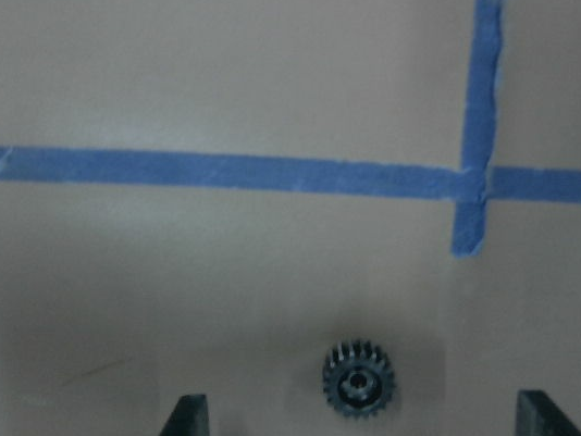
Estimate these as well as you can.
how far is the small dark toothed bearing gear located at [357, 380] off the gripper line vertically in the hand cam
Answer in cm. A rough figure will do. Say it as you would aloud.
up: one centimetre
